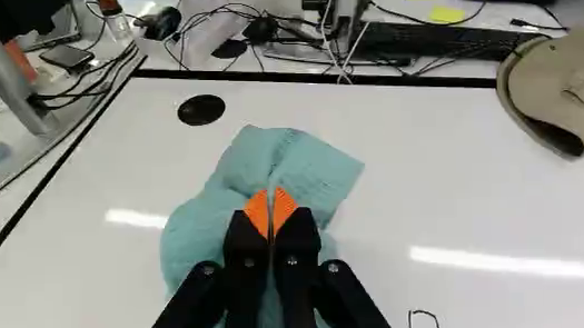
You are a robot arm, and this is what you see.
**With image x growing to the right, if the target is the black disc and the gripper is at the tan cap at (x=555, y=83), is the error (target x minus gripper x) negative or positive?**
Negative.

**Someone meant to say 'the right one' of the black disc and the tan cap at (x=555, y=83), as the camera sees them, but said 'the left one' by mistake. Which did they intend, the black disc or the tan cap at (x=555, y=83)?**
The tan cap.

